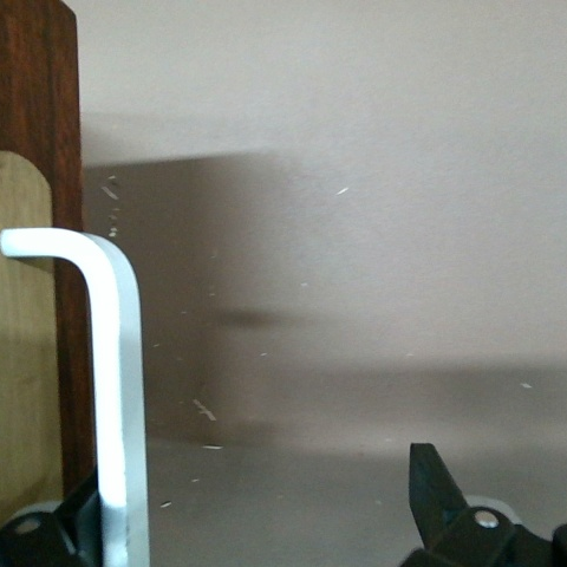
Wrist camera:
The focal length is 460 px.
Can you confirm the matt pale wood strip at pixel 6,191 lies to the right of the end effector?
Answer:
no
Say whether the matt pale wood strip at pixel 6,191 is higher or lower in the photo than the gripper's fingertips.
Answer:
In the photo, the matt pale wood strip at pixel 6,191 appears higher than the gripper's fingertips.
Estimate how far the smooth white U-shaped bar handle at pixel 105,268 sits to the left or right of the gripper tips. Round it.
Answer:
Best guess: 4 cm left.
